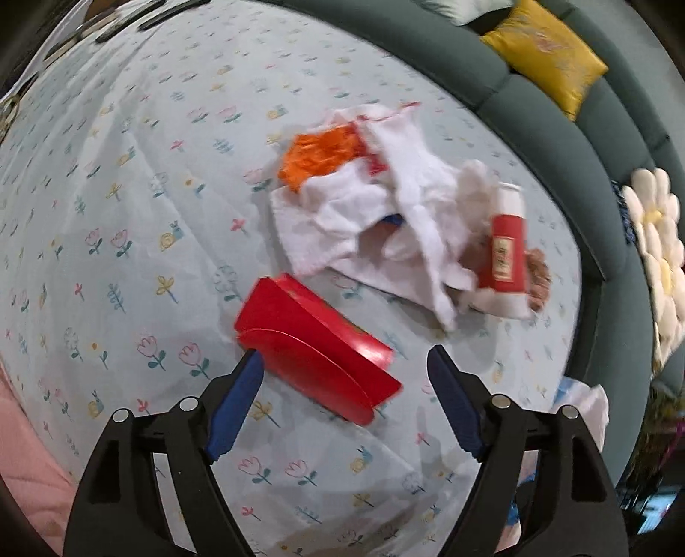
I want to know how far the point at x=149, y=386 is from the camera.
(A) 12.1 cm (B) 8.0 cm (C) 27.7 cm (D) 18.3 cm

A

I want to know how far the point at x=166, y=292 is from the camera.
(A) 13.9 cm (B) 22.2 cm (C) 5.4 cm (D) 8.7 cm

A

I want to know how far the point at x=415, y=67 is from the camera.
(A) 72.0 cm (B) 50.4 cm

B

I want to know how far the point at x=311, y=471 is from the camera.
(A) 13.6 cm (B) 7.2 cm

A

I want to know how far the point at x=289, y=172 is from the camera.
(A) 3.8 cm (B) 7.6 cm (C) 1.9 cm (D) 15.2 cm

D

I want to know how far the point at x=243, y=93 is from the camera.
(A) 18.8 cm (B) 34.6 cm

A

